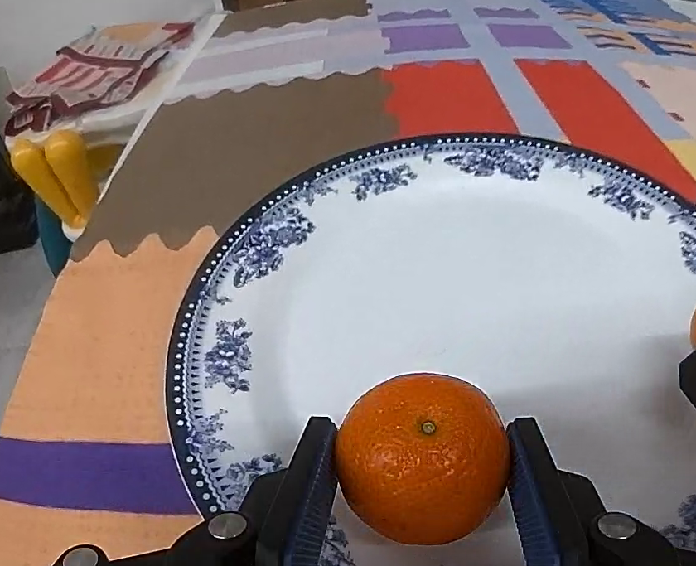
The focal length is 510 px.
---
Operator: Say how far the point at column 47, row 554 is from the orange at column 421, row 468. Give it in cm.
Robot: 13 centimetres
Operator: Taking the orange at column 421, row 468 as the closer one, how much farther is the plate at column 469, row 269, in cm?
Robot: 9 centimetres
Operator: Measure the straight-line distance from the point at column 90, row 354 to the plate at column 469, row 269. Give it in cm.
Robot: 15 centimetres
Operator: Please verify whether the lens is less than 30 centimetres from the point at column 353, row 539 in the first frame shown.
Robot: yep
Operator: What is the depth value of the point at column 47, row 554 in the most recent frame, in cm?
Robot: 13 centimetres
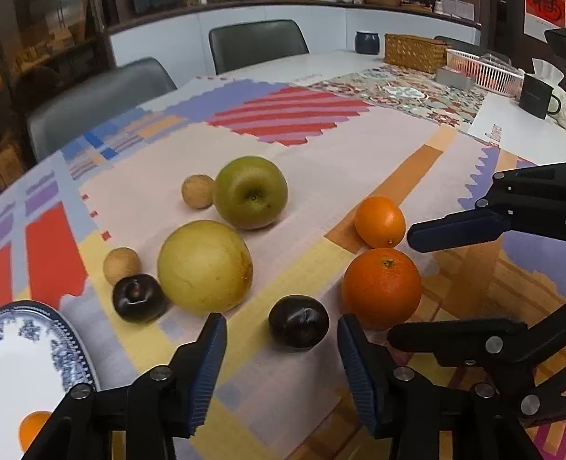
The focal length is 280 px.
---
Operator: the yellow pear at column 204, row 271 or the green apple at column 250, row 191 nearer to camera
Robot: the yellow pear
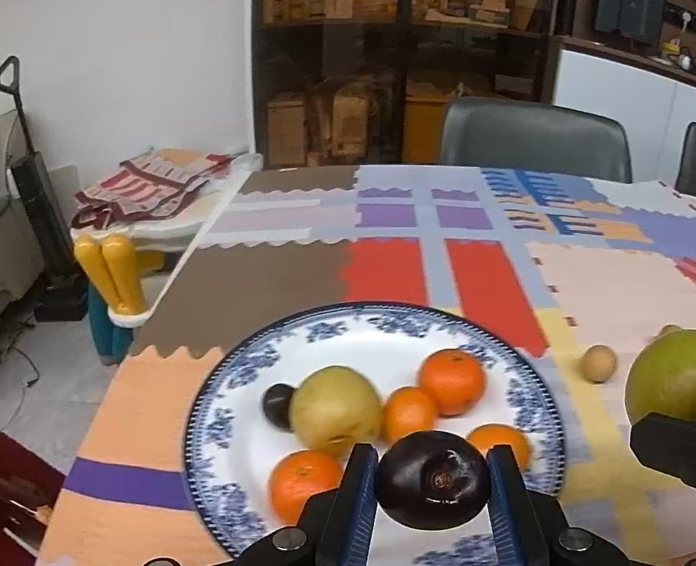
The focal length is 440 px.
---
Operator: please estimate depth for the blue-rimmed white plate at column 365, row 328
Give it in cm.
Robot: 31 centimetres
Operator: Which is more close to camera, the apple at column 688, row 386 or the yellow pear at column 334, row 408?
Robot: the apple
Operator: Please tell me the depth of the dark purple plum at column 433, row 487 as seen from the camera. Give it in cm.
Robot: 10 centimetres
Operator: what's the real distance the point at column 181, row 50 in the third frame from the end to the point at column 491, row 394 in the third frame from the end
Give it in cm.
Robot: 122 centimetres
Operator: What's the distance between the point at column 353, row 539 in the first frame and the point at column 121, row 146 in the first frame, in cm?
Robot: 114 centimetres
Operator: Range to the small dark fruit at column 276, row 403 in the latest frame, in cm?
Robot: 24 centimetres
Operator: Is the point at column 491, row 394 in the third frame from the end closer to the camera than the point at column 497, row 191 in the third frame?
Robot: yep
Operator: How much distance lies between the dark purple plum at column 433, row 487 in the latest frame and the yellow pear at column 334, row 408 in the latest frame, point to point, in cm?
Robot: 11 centimetres
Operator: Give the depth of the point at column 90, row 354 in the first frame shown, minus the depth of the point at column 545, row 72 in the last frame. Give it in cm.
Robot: -89 centimetres
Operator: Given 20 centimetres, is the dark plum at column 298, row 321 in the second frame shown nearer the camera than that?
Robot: yep
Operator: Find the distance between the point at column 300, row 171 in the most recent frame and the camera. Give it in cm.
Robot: 65 centimetres
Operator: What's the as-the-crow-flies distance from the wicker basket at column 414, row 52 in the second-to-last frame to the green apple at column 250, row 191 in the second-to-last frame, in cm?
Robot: 75 centimetres
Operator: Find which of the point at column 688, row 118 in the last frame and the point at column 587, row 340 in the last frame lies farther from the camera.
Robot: the point at column 688, row 118 in the last frame
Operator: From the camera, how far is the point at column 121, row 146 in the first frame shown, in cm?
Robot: 105 centimetres
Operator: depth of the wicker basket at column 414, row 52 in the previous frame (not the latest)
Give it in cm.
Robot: 61 centimetres
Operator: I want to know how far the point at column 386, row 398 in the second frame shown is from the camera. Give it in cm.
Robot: 7 centimetres
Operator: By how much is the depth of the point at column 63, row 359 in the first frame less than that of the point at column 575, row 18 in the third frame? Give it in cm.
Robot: 103 centimetres
